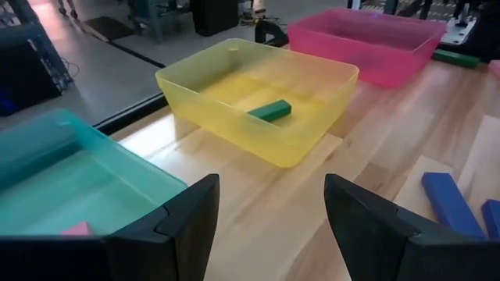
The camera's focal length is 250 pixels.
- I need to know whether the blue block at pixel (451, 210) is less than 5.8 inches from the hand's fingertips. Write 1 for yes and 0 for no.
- 0
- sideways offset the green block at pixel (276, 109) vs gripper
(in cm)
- It comes to 2.6 centimeters to the right.
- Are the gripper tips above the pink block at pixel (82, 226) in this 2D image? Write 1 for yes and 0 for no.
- 1.
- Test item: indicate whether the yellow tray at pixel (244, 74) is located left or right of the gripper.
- I'd say left.
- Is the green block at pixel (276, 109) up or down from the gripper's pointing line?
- The gripper should go down.
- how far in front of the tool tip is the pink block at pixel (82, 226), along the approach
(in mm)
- Close to 105 millimeters.
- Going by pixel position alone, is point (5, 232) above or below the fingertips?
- Point (5, 232) appears below the fingertips in the photo.
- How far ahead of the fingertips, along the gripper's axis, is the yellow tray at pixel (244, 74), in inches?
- Still 16.4 inches.
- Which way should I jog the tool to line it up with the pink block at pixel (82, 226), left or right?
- Left for the pink block at pixel (82, 226).
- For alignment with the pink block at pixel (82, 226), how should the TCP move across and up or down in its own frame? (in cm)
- The gripper should go 17.6 centimeters to the left and 10.5 centimeters down.
